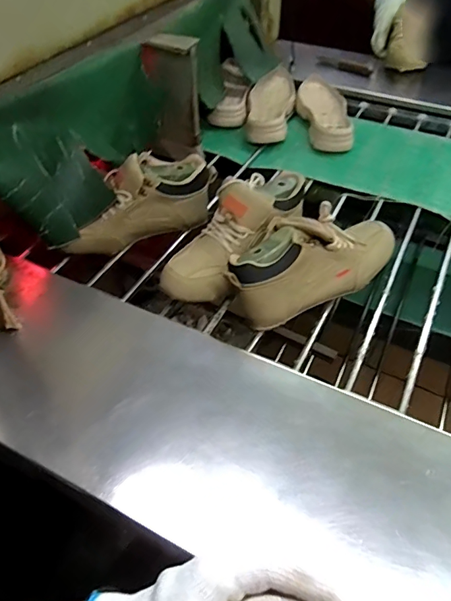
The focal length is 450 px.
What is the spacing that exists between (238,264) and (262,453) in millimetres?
239

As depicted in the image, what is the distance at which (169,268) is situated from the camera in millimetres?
643

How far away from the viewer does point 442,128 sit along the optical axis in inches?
40.21

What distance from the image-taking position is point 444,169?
2.923ft

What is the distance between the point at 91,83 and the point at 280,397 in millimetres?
540

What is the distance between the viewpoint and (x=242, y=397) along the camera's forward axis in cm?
53.3

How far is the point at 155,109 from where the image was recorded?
808 mm

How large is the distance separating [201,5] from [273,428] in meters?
0.822

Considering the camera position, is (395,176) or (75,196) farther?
(395,176)

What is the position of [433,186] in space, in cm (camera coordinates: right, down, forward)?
(40.3, -22.1, 86.4)

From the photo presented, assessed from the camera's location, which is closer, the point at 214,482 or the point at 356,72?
the point at 214,482

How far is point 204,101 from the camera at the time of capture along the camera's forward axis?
95.5 centimetres

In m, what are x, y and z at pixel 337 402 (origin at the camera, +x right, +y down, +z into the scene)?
(0.131, 0.119, 0.523)

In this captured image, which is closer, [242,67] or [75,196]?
[75,196]

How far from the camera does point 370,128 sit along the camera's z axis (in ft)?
3.245

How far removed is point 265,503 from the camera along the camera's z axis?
449mm

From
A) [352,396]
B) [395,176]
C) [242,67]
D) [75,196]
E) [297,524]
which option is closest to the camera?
[297,524]

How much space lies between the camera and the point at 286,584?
31.3 cm

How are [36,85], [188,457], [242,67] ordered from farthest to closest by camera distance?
[242,67], [36,85], [188,457]

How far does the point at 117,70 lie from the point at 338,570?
741mm

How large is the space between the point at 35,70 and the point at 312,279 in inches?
18.34

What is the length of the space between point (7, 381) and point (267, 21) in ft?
3.448

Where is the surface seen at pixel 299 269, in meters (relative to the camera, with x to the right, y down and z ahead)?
(0.101, -0.042, 0.606)
